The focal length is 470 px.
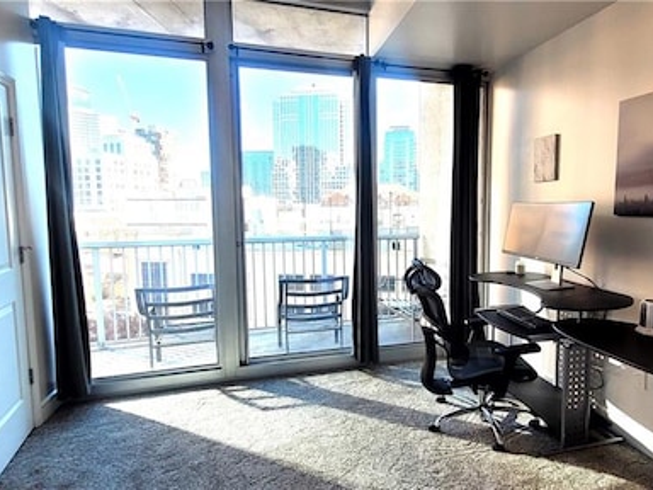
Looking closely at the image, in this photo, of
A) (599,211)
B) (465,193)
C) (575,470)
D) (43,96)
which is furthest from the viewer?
(465,193)

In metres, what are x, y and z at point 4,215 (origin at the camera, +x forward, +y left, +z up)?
(2.66, 1.64, 0.15)

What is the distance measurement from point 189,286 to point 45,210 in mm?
1041

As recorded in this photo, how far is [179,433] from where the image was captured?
2835mm

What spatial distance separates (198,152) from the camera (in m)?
3.43

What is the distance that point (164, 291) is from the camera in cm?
368

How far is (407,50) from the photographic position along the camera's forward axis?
3332mm

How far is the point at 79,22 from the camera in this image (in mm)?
3152

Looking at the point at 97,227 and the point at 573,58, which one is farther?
the point at 97,227

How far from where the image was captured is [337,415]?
9.60 ft

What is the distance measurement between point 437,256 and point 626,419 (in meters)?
1.95

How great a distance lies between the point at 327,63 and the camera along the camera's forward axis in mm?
3496

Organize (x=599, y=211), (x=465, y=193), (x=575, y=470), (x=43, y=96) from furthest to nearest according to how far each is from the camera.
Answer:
(x=465, y=193), (x=43, y=96), (x=599, y=211), (x=575, y=470)

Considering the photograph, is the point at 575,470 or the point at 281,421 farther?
the point at 281,421

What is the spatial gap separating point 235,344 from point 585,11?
10.3 feet

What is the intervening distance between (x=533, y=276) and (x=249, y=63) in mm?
2490

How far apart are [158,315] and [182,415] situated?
2.78 ft

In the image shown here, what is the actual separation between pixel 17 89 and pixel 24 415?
1821mm

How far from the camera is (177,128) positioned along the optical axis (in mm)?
3418

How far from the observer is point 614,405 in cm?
252

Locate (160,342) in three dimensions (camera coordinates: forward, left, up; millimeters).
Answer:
(3864, 1269, -764)

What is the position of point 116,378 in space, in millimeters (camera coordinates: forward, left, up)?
(3426, 1413, -914)

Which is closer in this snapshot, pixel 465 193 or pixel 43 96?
pixel 43 96
